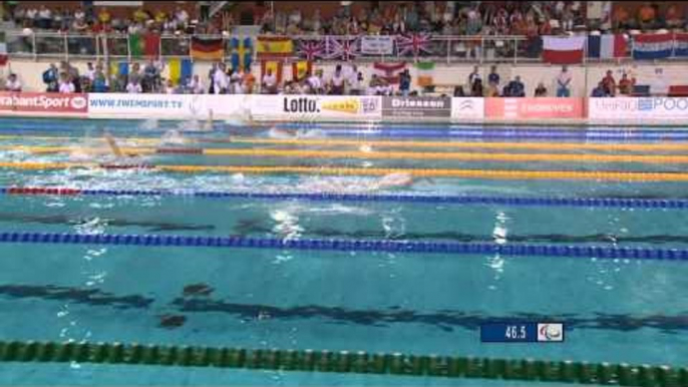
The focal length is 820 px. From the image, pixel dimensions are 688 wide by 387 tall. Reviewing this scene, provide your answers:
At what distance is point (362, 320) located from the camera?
5.00m

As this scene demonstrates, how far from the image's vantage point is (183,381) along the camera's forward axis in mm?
4008

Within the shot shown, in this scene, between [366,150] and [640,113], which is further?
[640,113]

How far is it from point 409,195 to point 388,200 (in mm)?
328

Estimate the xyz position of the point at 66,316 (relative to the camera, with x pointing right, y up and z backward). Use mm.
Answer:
(-1705, -756, -5031)

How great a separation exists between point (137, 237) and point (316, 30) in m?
15.8

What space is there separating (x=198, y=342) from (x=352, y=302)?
1.14 m

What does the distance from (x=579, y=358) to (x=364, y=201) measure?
4077 mm

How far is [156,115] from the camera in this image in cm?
1722

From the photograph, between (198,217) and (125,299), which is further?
(198,217)

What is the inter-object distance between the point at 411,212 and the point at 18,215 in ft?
12.4

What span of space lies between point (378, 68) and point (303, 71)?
1811 mm

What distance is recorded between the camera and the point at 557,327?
155 inches

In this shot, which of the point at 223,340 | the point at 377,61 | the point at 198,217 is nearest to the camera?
the point at 223,340

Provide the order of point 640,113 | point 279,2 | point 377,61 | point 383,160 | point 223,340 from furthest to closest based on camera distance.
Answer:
1. point 279,2
2. point 377,61
3. point 640,113
4. point 383,160
5. point 223,340

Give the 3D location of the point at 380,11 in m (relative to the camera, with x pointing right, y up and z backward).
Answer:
(1.02, 5.08, -22.84)

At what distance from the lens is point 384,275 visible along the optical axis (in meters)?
5.91

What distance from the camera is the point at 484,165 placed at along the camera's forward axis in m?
10.7

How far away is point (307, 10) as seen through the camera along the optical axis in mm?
23969

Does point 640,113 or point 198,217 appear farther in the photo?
point 640,113

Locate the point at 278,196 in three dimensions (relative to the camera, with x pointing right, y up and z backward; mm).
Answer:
(-678, -26, -8438)

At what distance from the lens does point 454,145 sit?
12680 millimetres

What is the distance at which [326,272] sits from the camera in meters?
5.98
